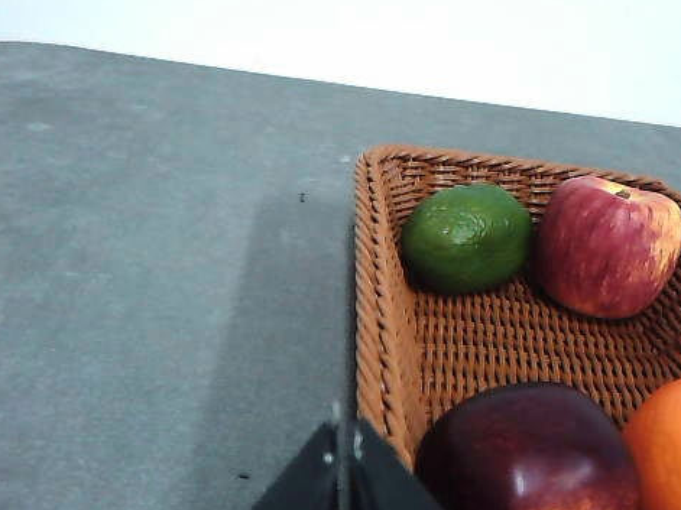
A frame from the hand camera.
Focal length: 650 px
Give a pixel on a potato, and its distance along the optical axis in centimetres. No potato visible.
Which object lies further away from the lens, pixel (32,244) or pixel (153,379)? pixel (32,244)
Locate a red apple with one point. (606,243)
